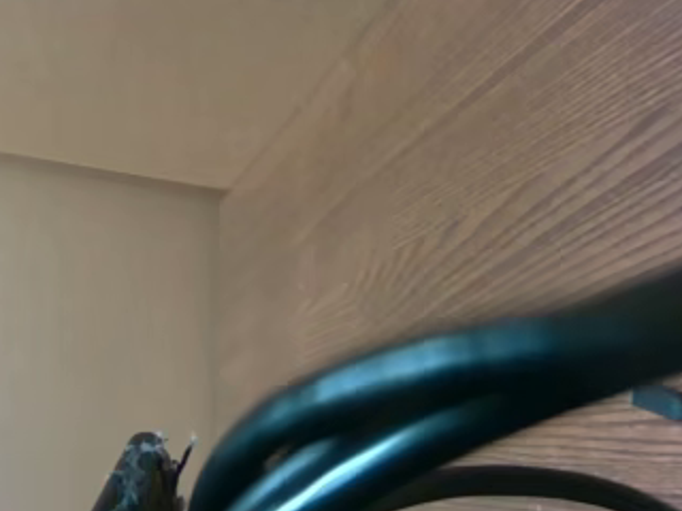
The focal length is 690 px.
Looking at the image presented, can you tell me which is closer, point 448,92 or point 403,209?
point 448,92

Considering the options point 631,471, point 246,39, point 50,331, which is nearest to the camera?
point 631,471

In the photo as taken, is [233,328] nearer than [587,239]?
No

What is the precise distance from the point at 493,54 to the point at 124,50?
16.11 inches

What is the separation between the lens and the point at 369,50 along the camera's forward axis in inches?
28.15

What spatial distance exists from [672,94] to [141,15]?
49.4 cm

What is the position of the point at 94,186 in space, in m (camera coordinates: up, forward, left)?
(0.116, 1.111, 0.413)

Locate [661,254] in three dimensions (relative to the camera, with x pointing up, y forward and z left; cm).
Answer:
(0.1, 39.3, -16.3)

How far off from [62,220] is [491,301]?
2.594 feet

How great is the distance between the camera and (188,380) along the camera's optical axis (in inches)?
43.14

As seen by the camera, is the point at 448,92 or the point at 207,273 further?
the point at 207,273

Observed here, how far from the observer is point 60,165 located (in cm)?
101.6

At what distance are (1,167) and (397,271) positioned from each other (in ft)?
2.440

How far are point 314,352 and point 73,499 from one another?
479 mm

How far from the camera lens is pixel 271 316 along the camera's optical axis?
2.939 ft

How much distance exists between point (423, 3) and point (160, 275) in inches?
26.35

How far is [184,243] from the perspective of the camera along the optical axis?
1155 millimetres

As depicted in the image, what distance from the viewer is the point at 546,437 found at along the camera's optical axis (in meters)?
0.457

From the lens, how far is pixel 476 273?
1.744 feet

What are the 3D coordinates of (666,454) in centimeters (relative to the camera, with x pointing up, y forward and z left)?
(-9.8, 38.3, -15.8)

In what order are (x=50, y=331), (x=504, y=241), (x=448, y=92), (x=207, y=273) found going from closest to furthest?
(x=504, y=241), (x=448, y=92), (x=50, y=331), (x=207, y=273)

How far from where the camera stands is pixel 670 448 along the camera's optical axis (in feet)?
1.253

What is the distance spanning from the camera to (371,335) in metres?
0.661
